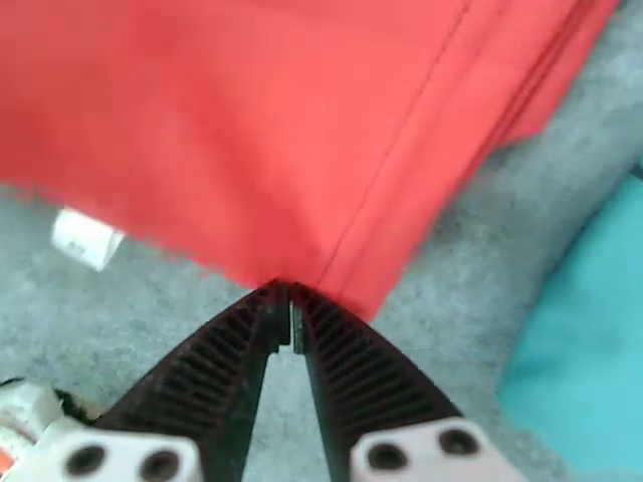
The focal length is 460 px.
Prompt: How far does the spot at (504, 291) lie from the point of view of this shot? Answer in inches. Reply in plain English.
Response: Measured from the camera, the spot at (504, 291) is 6.1 in away.

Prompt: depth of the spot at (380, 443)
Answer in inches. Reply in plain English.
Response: The spot at (380, 443) appears at a camera distance of 3.0 in.

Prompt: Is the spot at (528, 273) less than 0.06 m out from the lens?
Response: no

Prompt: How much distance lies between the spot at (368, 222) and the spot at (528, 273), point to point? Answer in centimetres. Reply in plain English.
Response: The distance of the spot at (368, 222) from the spot at (528, 273) is about 5.8 cm.

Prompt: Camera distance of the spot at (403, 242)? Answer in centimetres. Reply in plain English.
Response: The spot at (403, 242) appears at a camera distance of 13.8 cm.

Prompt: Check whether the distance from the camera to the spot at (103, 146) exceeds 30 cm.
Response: no

